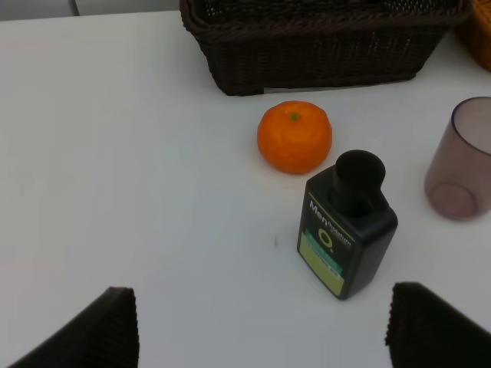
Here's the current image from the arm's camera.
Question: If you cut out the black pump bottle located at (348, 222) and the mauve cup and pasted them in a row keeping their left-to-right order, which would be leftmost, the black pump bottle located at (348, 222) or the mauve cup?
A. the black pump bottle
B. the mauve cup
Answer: A

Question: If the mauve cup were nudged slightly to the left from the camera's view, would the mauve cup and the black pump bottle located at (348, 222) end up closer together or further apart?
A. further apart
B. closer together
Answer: B

